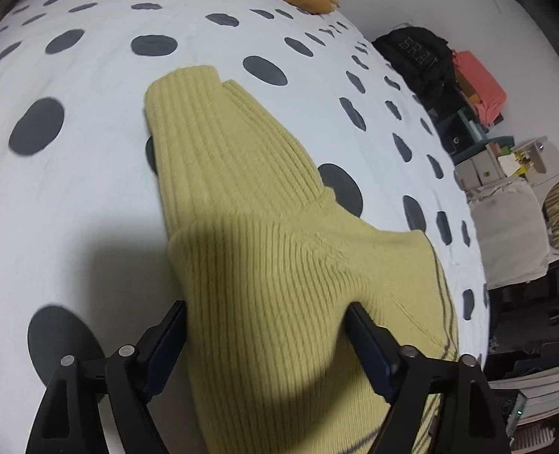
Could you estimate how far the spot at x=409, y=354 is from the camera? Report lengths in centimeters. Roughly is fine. 7 cm
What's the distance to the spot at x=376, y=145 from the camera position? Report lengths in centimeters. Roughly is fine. 34 cm
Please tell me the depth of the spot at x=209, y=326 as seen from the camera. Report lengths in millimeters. 94 mm
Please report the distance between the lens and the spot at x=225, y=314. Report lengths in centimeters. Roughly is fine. 10 cm
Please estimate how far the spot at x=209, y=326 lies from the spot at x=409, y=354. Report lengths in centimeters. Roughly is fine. 9 cm
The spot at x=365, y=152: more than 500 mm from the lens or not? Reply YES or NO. NO
